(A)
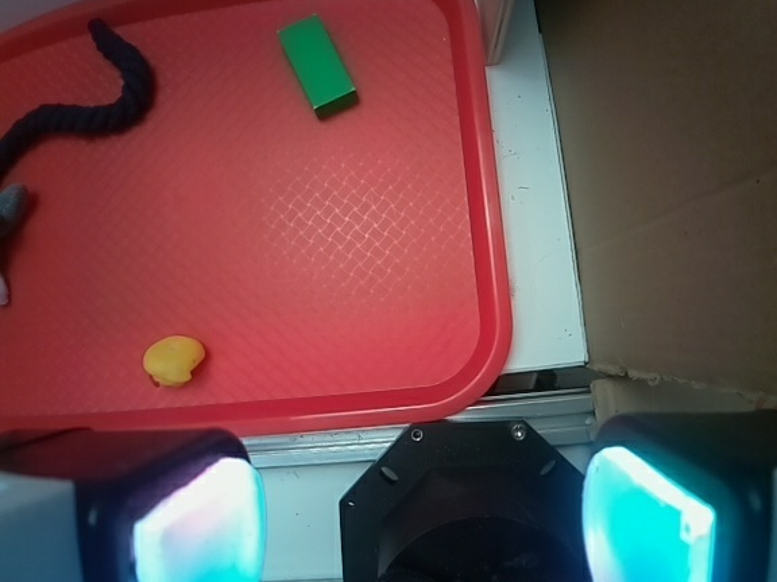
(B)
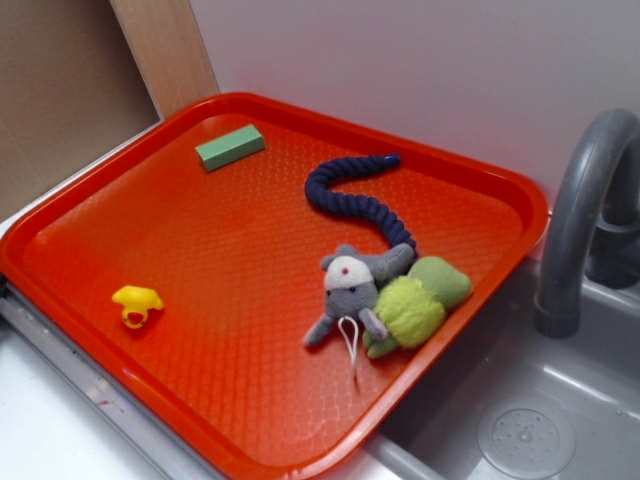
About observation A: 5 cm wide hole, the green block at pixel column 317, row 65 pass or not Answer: yes
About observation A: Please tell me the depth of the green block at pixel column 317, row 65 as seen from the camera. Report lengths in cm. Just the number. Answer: 28.4
